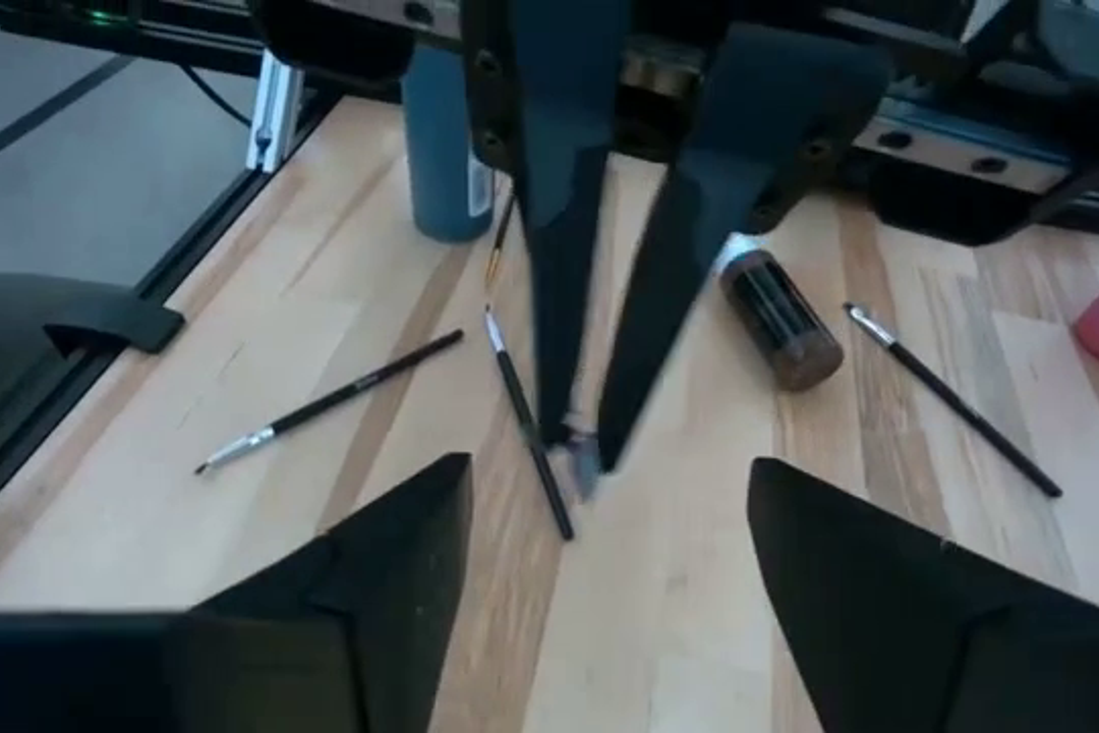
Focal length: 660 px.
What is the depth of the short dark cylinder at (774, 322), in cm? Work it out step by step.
Actual size ≈ 3.2 cm
Edge pixels: (755, 337), (806, 299)
Size in pixels = √((806 − 755)² + (337 − 299)²) = 64 px
Distance = focal length × actual size / size in pixels = 660 × 3.2 / 64 = 33.0 cm
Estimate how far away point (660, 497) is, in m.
0.29
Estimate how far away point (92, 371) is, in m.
0.31
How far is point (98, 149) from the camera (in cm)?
180.3
